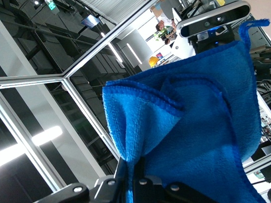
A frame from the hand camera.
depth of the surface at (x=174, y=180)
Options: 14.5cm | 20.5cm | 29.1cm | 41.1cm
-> 14.5cm
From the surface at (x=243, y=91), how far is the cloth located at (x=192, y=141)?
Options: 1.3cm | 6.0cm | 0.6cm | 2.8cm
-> 6.0cm
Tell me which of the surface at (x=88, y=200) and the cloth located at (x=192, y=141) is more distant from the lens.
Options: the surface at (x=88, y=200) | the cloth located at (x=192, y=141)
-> the cloth located at (x=192, y=141)
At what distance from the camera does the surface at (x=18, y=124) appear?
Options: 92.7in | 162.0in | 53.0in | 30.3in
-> 30.3in
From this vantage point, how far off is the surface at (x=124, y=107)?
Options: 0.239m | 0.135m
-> 0.135m
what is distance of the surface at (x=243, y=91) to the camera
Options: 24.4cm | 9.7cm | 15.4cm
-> 15.4cm
